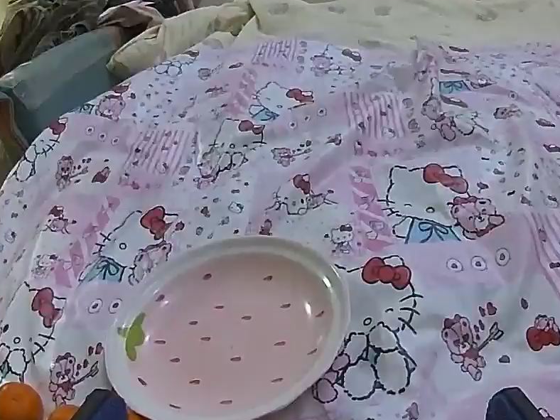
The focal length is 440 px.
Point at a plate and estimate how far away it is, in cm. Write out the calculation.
Pixel: (235, 326)
Edges: (108, 378), (344, 288)
Span in pixels = √((344 − 108)² + (378 − 288)²) = 253 px
True span ≈ 19.6 cm
Distance from the camera = focal length × true span ÷ span in pixels = 440 × 19.6 ÷ 253 = 34.1 cm
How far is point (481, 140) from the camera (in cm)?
48.2
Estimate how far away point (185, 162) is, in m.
0.586
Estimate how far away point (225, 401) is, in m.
0.300
